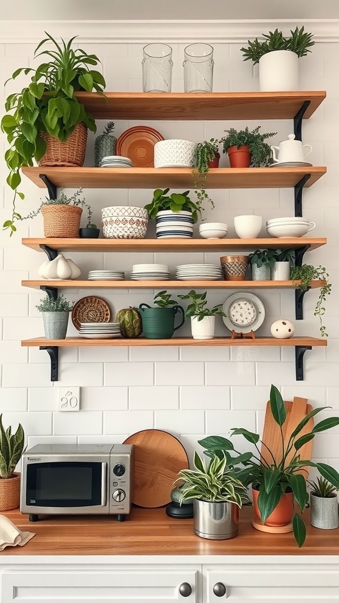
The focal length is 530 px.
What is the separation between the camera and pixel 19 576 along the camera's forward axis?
5.51 ft

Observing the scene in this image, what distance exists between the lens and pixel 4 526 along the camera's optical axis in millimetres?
1727

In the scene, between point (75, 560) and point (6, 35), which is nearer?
point (75, 560)

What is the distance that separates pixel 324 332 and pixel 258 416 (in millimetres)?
453

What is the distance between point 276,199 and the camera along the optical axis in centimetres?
227

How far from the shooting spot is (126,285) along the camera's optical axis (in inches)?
78.6

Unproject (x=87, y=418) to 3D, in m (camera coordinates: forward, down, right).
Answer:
(2.23, 0.49, -0.35)

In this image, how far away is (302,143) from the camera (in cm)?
215

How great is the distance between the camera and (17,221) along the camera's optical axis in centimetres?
227

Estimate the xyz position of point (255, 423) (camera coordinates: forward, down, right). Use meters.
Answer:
(2.22, 0.51, 0.36)

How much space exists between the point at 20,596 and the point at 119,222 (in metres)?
1.33

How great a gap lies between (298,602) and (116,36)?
89.8 inches

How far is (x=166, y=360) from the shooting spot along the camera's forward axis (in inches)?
88.1

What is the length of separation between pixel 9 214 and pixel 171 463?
1260 mm

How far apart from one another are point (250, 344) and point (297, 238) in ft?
1.44

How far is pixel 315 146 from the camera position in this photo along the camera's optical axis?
7.43 ft

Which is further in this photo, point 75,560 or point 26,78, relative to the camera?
point 26,78

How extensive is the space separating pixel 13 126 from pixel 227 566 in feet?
5.70

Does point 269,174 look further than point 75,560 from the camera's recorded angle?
Yes

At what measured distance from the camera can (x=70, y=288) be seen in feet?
7.37

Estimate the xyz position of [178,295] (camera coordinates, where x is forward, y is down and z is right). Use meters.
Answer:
(2.21, -0.02, 0.04)
